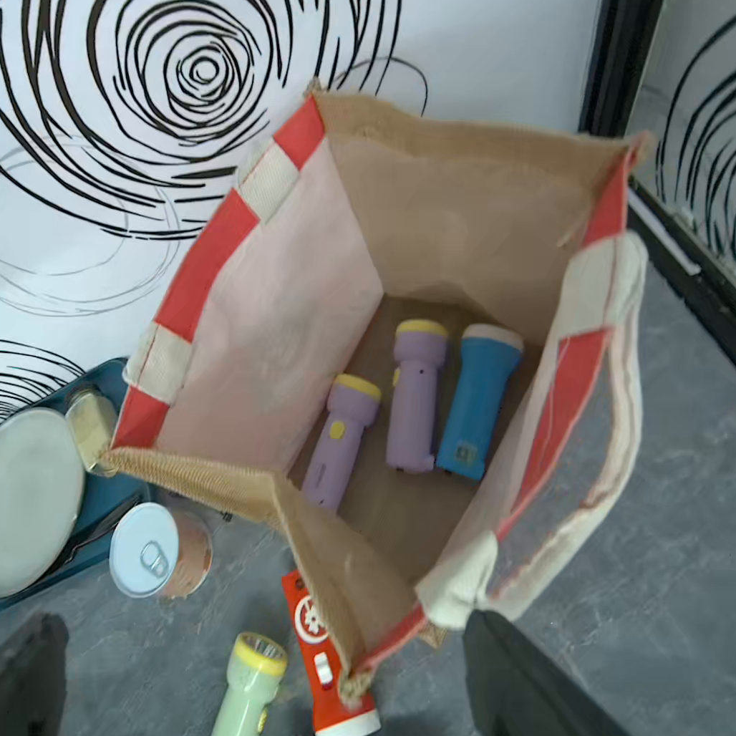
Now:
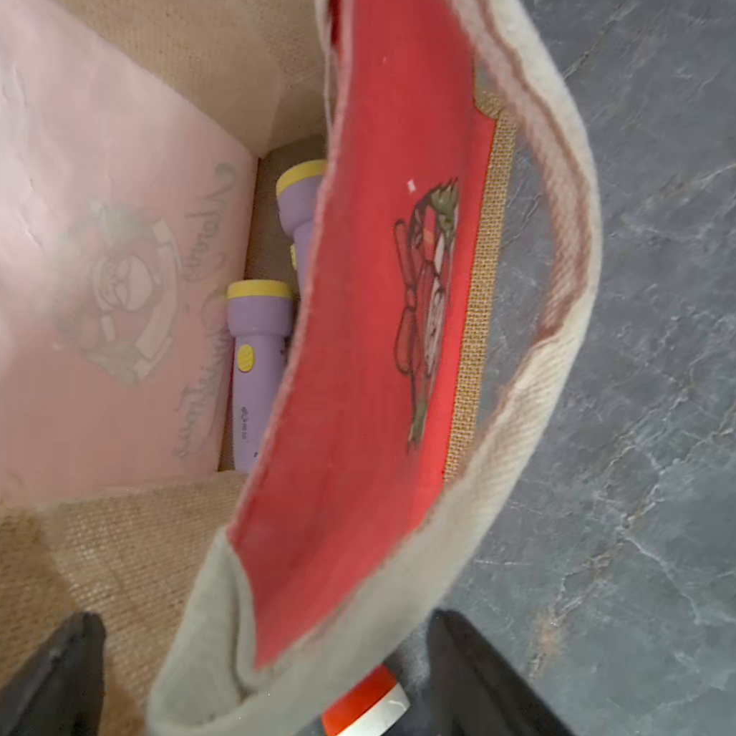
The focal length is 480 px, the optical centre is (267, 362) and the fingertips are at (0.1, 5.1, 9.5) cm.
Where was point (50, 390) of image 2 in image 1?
[227, 398]
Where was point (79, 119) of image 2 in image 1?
[315, 240]
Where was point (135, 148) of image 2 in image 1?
[329, 265]
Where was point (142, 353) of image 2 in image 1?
[273, 396]
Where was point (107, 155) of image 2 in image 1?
[315, 264]
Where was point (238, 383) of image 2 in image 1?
[323, 445]
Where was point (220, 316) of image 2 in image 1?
[324, 392]
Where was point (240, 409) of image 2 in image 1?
[320, 464]
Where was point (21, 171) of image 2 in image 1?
[276, 258]
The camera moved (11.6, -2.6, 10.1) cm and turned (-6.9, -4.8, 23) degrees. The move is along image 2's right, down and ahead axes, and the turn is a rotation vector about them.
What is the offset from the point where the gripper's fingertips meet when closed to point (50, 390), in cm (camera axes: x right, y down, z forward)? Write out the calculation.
In image 1: (227, 398)
Lens distortion: small
Without the rotation = (227, 398) rotated by (6.9, 4.8, -23) degrees = (272, 346)
Parallax in x = 272 - 50 = 222 px
Pixels from centre = 272 - 267 = 5 px
Depth = (focal length * move right - pixels from centre * move ahead) / parallax = (480 * 11.6 - 5 * 10.1) / 222 = (5568 - 50.5) / 222 = 5517.5 / 222 = 24.9 cm
Right of the camera = (x - centre x) * depth / focal length = (50 - 267) * 24.9 / 480 = -11.3 cm
Down from the camera = (y - centre y) * depth / focal length = (390 - 362) * 24.9 / 480 = 1.5 cm
Offset = (right, down, depth) - fingertips = (-11.3, 1.5, 24.9) - (0.1, 5.1, 9.5) = (-11.4, -3.6, 15.4) cm
Is that point where the fingertips would close? no
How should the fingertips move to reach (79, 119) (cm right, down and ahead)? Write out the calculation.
In image 1: (315, 240)
Lens distortion: small
Without the rotation = (315, 240) rotated by (6.9, 4.8, -23) degrees = (292, 159)
Parallax in x = 292 - 79 = 213 px
Pixels from centre = 292 - 267 = 25 px
Depth = (focal length * move right - pixels from centre * move ahead) / parallax = (480 * 11.6 - 25 * 10.1) / 213 = (5568 - 252.5) / 213 = 5315.5 / 213 = 25.0 cm
Right of the camera ≈ -9.7 cm
Down from the camera ≈ -11.8 cm
Offset = (right, down, depth) - fingertips = (-9.7, -11.8, 25.0) - (0.1, 5.1, 9.5) = (-9.8, -16.9, 15.5) cm
Is that point where the fingertips would close? no
